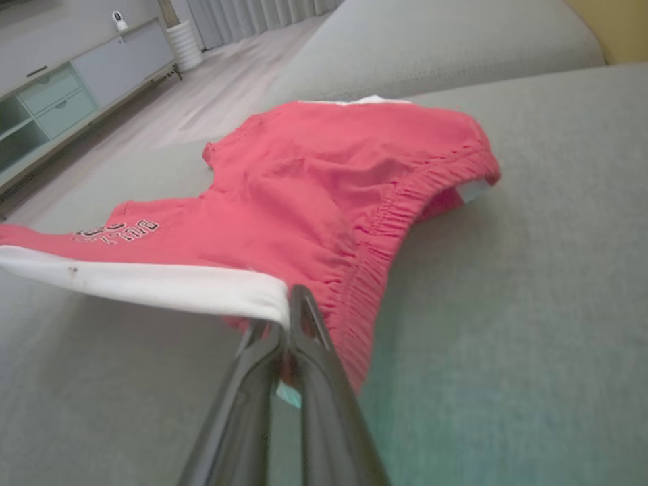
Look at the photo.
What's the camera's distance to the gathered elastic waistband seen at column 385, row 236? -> About 6.3 inches
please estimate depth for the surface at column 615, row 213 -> About 7.4 inches
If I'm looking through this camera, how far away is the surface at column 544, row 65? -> About 19.6 inches
